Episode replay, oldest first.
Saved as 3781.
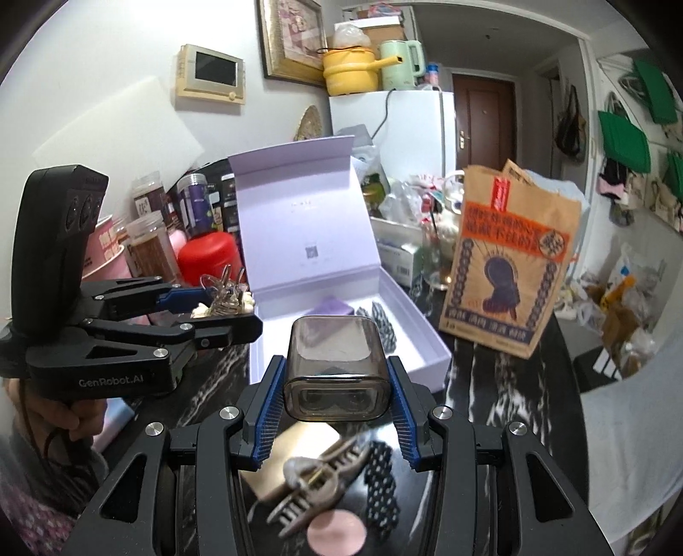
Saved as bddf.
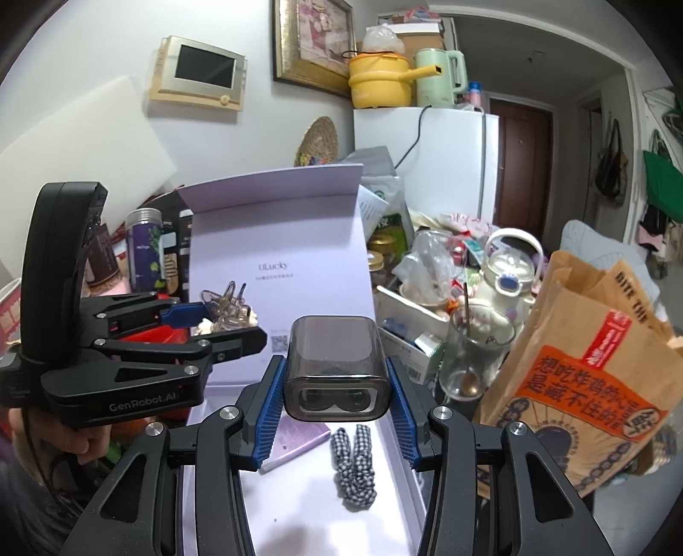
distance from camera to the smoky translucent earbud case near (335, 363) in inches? Roughly 4.1 inches.
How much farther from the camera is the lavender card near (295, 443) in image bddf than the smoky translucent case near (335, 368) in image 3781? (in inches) 5.9 inches.
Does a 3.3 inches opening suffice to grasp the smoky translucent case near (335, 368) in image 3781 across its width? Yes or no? Yes.
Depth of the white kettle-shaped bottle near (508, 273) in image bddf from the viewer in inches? Roughly 12.0 inches.
